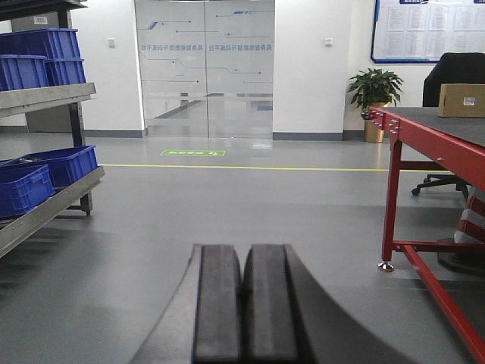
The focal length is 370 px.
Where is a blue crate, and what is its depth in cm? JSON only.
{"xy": [26, 187], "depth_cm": 173.2}
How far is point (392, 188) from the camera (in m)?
1.803
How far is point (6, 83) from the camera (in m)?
1.535
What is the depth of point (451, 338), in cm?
141.6
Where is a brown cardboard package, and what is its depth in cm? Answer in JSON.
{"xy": [462, 100], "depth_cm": 169.4}
